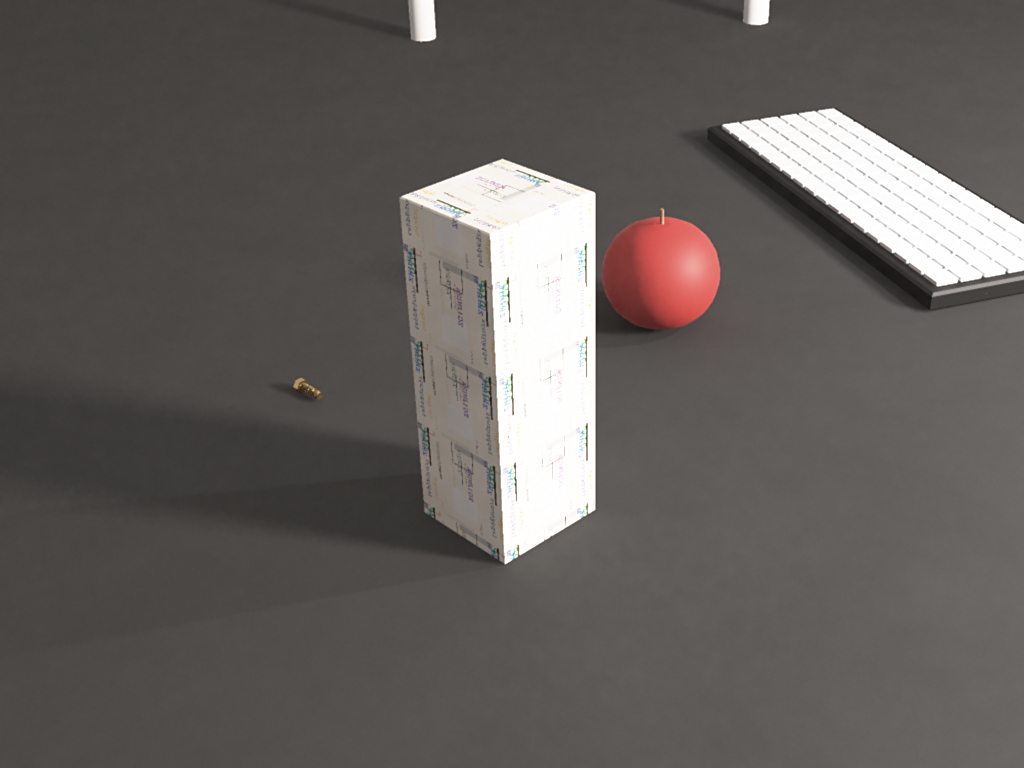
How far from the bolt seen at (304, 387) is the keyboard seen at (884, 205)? ~48.1 cm
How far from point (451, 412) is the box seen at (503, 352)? ~5.9 cm
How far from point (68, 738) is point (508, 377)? ~25.7 cm
